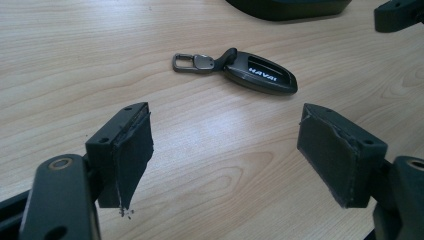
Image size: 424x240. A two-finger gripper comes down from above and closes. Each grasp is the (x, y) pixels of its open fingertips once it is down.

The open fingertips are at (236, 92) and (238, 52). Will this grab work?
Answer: Yes

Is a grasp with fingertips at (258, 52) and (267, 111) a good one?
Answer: Yes

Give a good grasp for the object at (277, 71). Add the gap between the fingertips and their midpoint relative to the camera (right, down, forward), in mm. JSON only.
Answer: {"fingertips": [[231, 45], [234, 100]], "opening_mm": 79, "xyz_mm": [22, -53, 234]}

